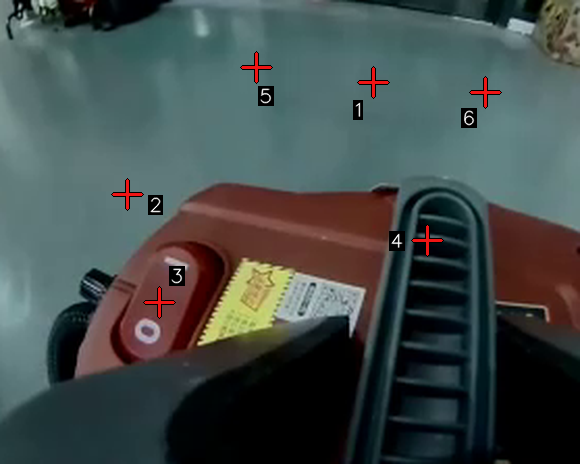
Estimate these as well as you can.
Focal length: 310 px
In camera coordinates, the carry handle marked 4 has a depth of 3.9 inches.
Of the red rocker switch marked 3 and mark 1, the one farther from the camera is mark 1.
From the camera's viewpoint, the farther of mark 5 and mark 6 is mark 5.
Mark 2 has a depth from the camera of 33.1 inches.
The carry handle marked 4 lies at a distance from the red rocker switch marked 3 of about 4.3 inches.
